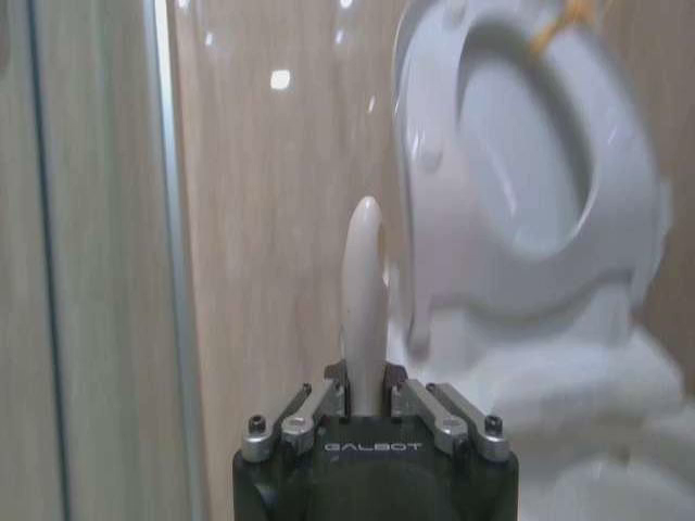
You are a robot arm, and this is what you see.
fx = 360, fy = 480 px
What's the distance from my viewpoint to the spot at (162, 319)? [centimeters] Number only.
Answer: 66.8
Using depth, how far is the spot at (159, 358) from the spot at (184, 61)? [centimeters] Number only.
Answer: 48.2
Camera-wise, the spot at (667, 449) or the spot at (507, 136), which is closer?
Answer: spot at (667, 449)
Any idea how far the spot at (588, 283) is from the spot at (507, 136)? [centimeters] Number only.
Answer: 22.0
